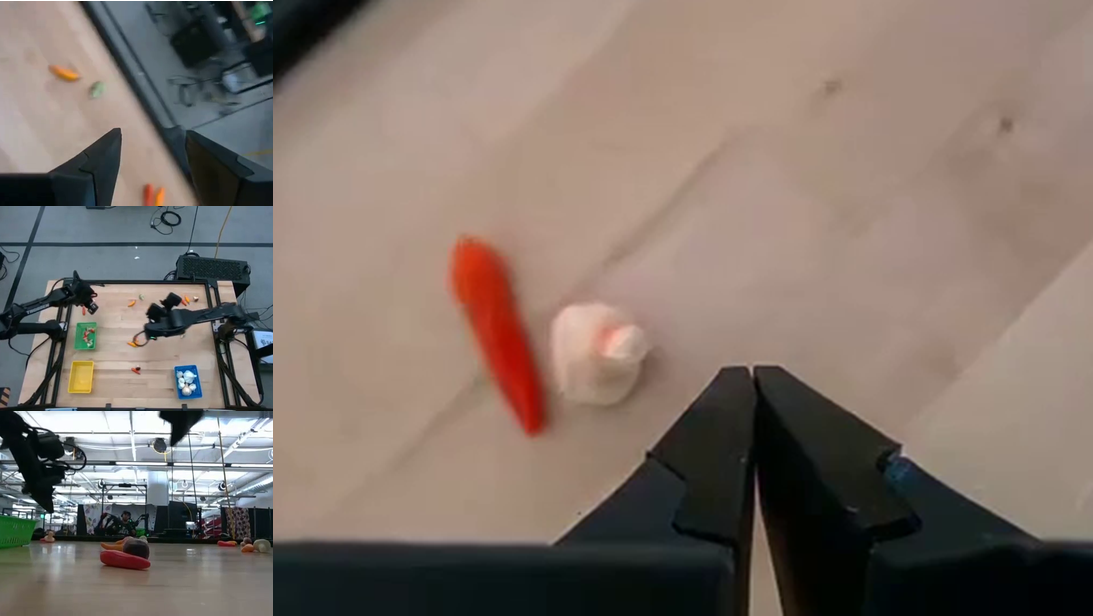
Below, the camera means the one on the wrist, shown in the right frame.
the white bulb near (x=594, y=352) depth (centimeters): 18.8
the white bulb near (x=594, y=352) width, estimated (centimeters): 2.6
